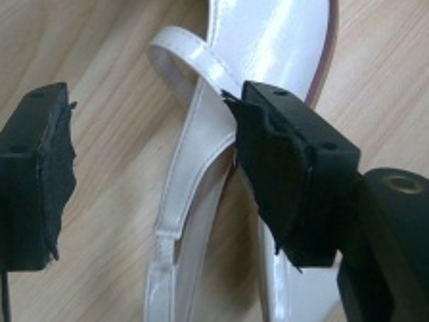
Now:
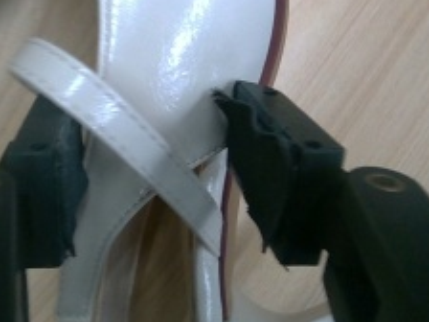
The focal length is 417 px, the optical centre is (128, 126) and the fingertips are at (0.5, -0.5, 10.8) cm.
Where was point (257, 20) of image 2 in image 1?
[315, 29]
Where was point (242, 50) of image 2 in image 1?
[303, 49]
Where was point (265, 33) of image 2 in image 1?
[320, 41]
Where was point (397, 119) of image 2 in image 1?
out of view
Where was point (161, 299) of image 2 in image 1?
[230, 256]
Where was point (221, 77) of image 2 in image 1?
[292, 68]
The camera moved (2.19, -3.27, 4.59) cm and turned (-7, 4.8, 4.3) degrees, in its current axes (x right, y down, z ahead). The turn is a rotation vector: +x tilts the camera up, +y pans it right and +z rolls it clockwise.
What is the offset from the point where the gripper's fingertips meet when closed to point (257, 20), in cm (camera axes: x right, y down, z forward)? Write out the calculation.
Same point in image 1: (315, 29)
Lens distortion: small
Without the rotation = (315, 29) rotated by (7, -4.8, -4.3) degrees = (271, -35)
Parallax in y = -35 - 20 = -55 px
Pixels from centre = -35 - 126 = -161 px
Depth = (focal length * move down - pixels from centre * move ahead) / parallax = (417 * (-3.27) - (-161) * 4.59) / (-55) = (-1363.59 - (-738.99)) / (-55) = -624.6 / (-55) = 11.4 cm
Right of the camera = (x - centre x) * depth / focal length = (257 - 128) * 11.4 / 417 = 3.5 cm
Down from the camera = (y - centre y) * depth / focal length = (20 - 126) * 11.4 / 417 = -2.9 cm
Offset = (right, down, depth) - fingertips = (3.5, -2.9, 11.4) - (0.5, -0.5, 10.8) = (3.0, -2.4, 0.6) cm
Between the fingers? no
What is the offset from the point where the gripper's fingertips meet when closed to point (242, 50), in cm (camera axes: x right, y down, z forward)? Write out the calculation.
Same point in image 1: (303, 49)
Lens distortion: small
Without the rotation = (303, 49) rotated by (7, -4.8, -4.3) degrees = (260, -14)
Parallax in y = -14 - 50 = -64 px
Pixels from centre = -14 - 126 = -140 px
Depth = (focal length * move down - pixels from centre * move ahead) / parallax = (417 * (-3.27) - (-140) * 4.59) / (-64) = (-1363.59 - (-642.6)) / (-64) = -720.99 / (-64) = 11.3 cm
Right of the camera = (x - centre x) * depth / focal length = (242 - 128) * 11.3 / 417 = 3.1 cm
Down from the camera = (y - centre y) * depth / focal length = (50 - 126) * 11.3 / 417 = -2.1 cm
Offset = (right, down, depth) - fingertips = (3.1, -2.1, 11.3) - (0.5, -0.5, 10.8) = (2.6, -1.6, 0.5) cm
Between the fingers? maybe
